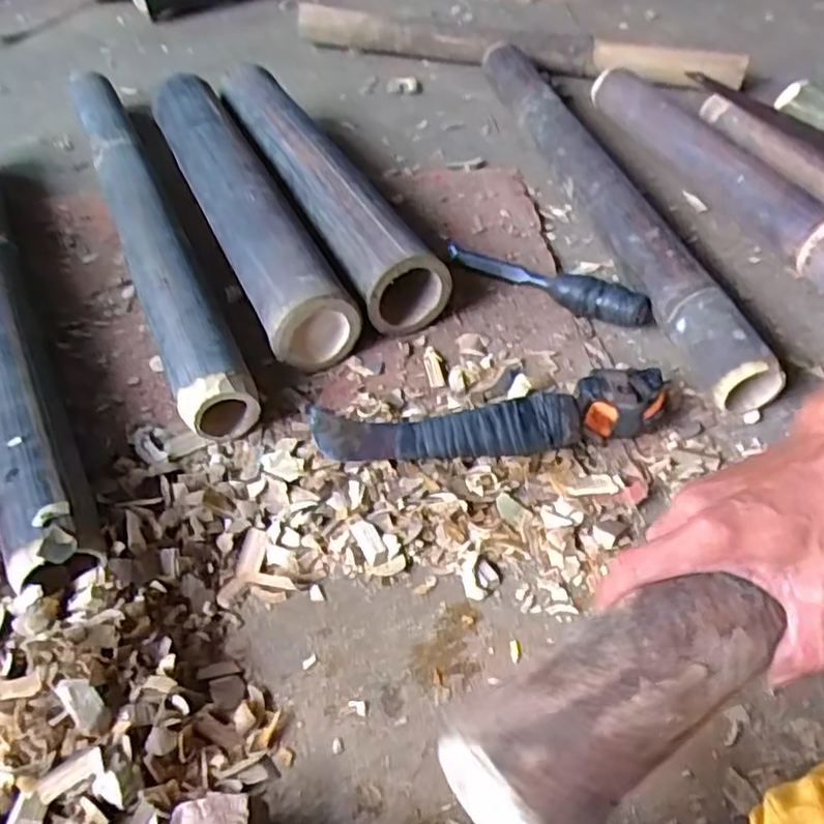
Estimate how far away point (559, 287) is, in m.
0.68
